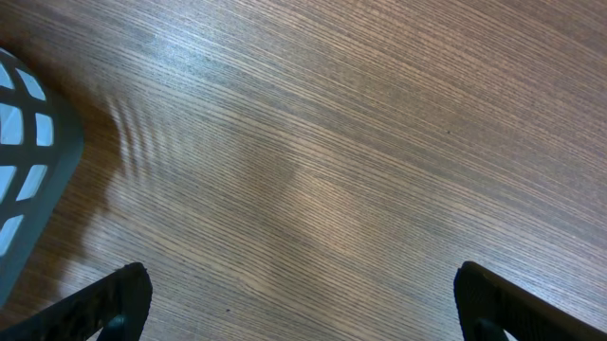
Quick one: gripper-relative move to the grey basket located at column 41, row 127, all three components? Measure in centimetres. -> You'd move 14.1 cm left, 2.2 cm up and 8.6 cm forward.
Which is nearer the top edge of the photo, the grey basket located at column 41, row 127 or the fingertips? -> The grey basket located at column 41, row 127 is nearer the top of the photo than the fingertips.
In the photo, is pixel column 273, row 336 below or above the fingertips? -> Pixel column 273, row 336 appears below the fingertips in the photo.
